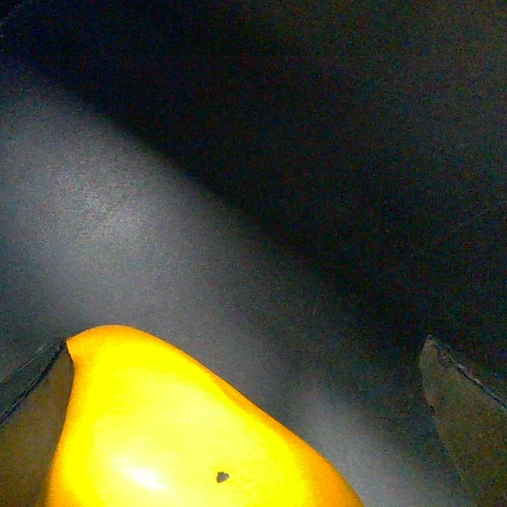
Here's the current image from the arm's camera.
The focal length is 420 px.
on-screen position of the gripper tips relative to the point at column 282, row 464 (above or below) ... above
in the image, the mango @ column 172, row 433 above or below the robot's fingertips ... below
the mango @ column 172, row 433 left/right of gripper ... left
